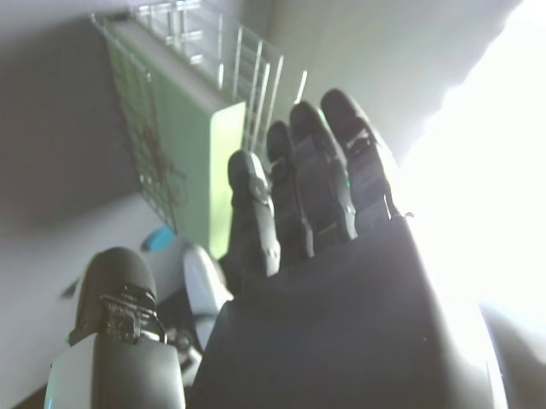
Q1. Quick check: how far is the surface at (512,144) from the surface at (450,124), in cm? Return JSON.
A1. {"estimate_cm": 8.2}

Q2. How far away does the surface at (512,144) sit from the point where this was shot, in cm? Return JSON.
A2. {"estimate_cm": 35.8}

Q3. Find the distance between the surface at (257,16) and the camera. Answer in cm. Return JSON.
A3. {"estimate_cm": 36.7}

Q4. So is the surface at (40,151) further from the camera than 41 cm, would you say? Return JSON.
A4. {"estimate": false}

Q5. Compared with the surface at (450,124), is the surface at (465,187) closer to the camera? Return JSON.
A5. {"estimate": false}

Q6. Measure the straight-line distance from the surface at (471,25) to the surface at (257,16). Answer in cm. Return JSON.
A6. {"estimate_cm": 25.9}

